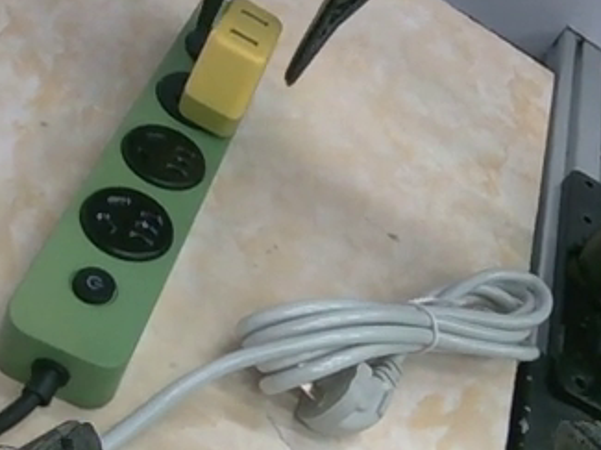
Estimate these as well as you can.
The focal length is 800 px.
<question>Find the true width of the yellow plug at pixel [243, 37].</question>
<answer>2.8cm</answer>
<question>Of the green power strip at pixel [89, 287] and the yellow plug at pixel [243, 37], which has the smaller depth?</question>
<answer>The green power strip</answer>
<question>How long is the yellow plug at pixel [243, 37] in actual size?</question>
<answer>5.8cm</answer>
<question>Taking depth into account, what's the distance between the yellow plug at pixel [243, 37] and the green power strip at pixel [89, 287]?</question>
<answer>12.8cm</answer>
